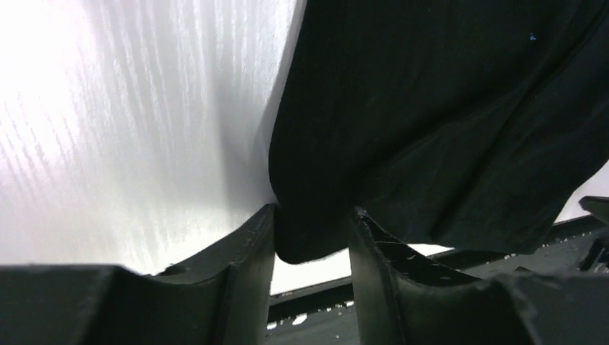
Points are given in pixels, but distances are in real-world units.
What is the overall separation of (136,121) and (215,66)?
3.5 centimetres

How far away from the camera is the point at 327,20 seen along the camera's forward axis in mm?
114

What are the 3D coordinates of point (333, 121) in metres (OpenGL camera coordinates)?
(0.010, 0.022, -0.133)

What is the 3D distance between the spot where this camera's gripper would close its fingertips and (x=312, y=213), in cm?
0.5

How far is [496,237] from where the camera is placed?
0.222 m

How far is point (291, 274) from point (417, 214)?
0.268 ft

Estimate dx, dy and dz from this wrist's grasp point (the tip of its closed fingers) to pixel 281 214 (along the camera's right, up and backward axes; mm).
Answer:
(-14, -1, 0)

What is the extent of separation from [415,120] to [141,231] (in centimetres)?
13.3

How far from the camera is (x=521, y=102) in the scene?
17.0cm

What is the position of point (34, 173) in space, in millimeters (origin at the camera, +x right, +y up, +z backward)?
(-96, 0, -106)

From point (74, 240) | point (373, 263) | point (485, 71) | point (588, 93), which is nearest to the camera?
point (373, 263)

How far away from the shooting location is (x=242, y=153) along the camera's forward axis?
13.1 cm

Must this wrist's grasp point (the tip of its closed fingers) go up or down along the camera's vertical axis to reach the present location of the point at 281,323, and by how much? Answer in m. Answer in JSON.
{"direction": "down", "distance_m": 0.076}

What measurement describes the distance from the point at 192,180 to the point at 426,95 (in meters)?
0.111

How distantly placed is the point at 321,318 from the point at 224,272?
0.521 feet

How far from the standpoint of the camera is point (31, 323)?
1.17 inches

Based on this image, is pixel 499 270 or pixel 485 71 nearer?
pixel 485 71

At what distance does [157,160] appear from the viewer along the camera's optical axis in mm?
120

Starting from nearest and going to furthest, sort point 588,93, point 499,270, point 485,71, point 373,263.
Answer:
point 373,263 < point 485,71 < point 588,93 < point 499,270

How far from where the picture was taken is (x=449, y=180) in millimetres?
180

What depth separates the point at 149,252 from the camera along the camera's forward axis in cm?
13.8

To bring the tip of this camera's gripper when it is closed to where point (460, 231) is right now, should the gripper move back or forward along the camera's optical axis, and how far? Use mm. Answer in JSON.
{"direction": "forward", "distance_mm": 55}

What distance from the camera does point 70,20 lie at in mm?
91

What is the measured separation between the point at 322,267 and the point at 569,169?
18.1 centimetres

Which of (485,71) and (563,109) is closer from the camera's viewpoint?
(485,71)

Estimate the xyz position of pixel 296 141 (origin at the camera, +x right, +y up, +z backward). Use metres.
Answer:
(-0.006, 0.013, -0.133)
